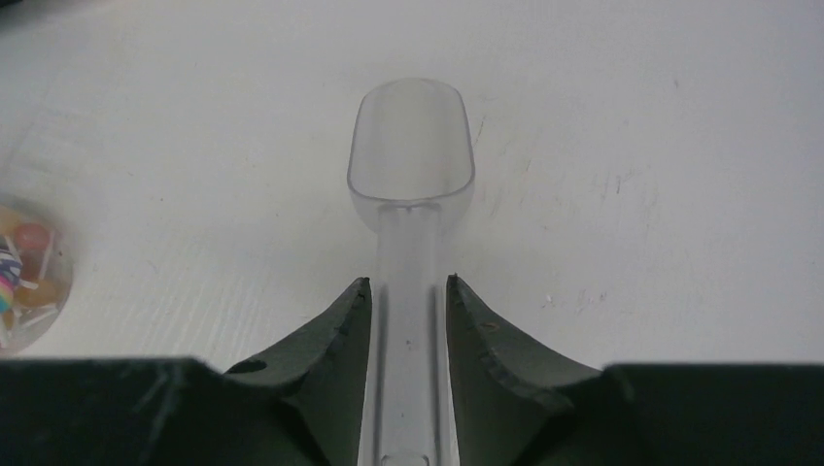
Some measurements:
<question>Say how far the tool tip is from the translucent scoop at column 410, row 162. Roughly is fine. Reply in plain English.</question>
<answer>The Euclidean distance from the gripper fingertips to the translucent scoop at column 410, row 162 is 10 cm.</answer>
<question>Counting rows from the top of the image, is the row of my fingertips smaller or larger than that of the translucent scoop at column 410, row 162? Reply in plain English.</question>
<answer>The row number is larger for the fingertips.</answer>
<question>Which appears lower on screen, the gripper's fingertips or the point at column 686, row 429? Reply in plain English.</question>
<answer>In the image, the point at column 686, row 429 appears lower than the gripper's fingertips.</answer>
